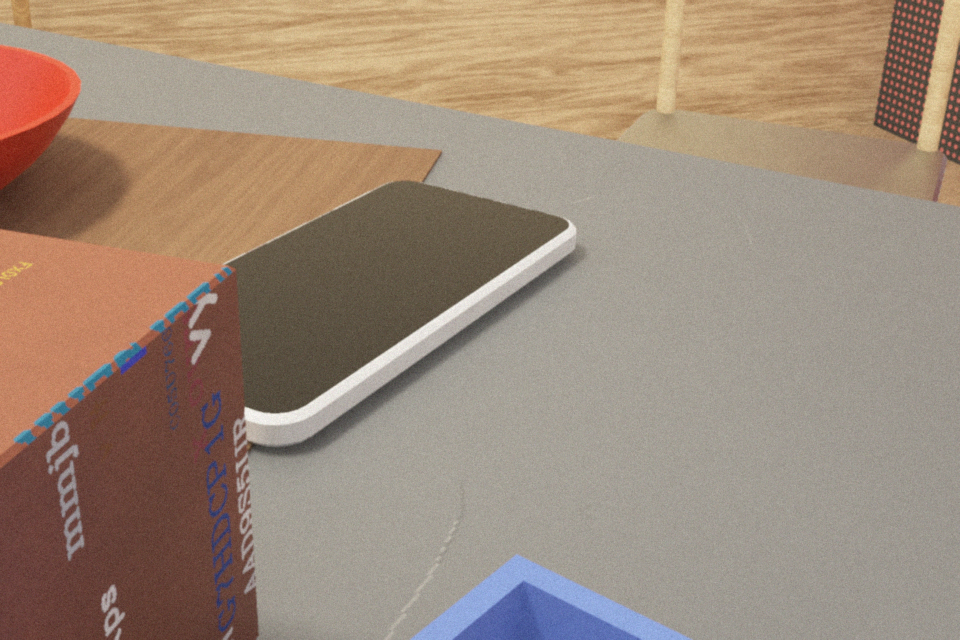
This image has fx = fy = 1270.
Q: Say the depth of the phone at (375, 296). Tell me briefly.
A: Depth: 0.326m.
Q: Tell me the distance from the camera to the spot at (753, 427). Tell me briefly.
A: Maybe 0.292m.
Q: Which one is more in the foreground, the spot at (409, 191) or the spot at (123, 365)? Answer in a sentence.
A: That's the spot at (123, 365).
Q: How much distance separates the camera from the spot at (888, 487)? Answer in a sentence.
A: The depth is 0.271m.
